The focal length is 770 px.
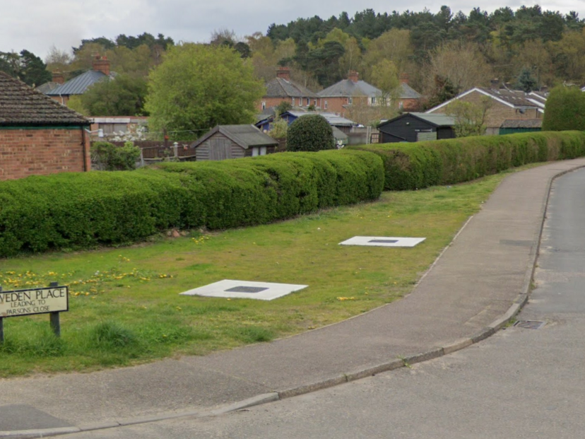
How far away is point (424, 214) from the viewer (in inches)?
936

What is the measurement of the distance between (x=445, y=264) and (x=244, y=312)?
18.5 ft

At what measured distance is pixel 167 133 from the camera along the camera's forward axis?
5793cm

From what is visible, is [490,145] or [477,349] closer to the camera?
[477,349]

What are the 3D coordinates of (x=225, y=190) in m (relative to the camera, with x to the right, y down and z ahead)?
(-1.70, -0.74, 19.59)

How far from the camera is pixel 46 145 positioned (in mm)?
22535

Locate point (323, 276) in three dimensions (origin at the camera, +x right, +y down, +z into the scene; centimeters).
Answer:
(59, 105, 1425)

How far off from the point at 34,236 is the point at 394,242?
8.07 metres

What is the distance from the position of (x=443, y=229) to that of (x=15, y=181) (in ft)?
35.3

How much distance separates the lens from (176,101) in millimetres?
59354

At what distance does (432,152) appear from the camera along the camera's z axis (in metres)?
33.0

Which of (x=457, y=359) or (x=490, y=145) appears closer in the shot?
(x=457, y=359)

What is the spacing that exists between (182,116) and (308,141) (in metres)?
25.1

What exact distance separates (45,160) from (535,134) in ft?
112

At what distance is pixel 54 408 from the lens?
23.2 feet

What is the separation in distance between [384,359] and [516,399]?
1655 millimetres

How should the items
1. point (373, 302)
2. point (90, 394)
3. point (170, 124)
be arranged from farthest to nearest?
point (170, 124) > point (373, 302) > point (90, 394)

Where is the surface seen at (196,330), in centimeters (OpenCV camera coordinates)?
(-120, 139, 966)

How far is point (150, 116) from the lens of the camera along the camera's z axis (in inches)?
2387

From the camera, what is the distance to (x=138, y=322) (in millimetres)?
10009

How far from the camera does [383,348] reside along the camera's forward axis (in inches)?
360

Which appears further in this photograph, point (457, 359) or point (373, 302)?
point (373, 302)

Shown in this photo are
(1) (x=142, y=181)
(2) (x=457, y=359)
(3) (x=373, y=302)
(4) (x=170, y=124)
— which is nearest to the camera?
(2) (x=457, y=359)
